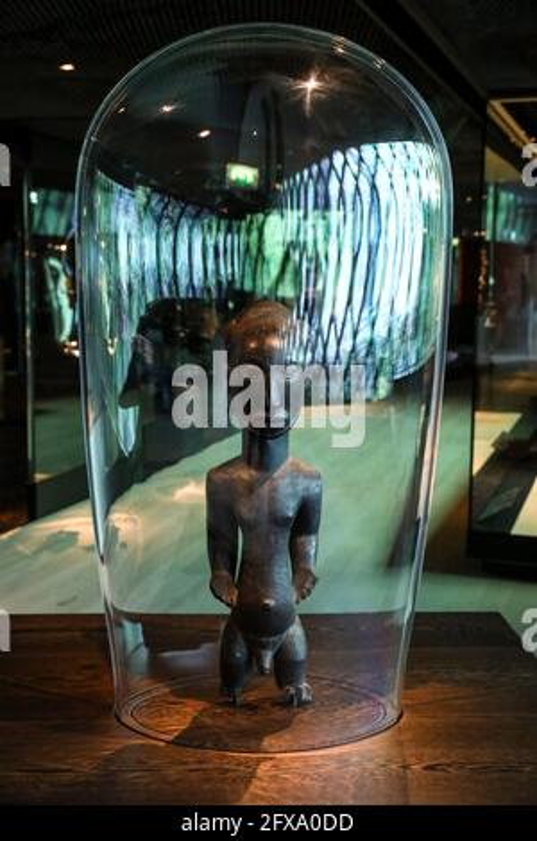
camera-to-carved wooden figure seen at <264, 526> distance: 2.06 metres
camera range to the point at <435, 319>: 2.12 metres
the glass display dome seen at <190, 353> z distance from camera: 2.19 metres
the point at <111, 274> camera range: 2.12 metres
